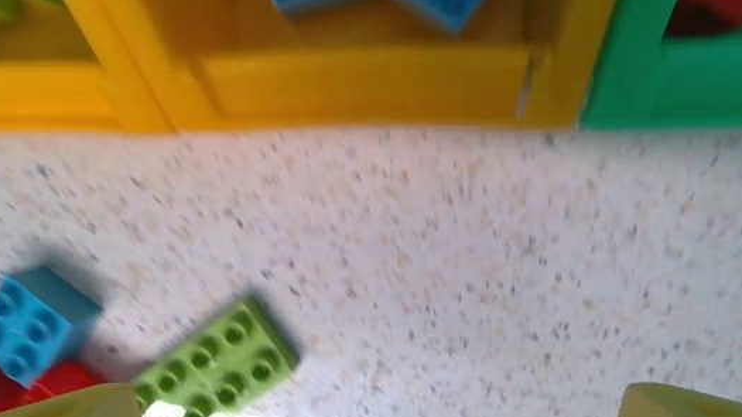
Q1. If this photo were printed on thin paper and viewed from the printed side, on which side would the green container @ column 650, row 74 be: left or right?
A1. right

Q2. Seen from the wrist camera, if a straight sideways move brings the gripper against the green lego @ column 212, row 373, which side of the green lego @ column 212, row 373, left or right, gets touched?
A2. right

